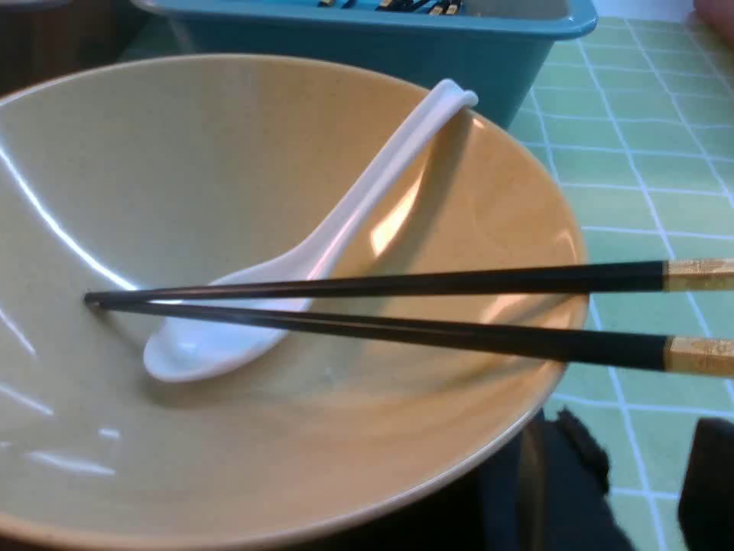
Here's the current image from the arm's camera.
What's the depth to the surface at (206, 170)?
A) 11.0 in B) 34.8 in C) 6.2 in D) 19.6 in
A) 11.0 in
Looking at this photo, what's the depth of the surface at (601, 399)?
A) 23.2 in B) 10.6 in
B) 10.6 in
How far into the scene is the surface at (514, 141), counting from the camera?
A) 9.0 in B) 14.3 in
A) 9.0 in
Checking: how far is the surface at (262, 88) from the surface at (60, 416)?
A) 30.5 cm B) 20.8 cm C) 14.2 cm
C) 14.2 cm
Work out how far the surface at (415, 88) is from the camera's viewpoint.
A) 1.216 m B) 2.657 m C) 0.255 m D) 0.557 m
C) 0.255 m
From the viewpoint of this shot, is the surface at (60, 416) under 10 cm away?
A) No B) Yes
A) No
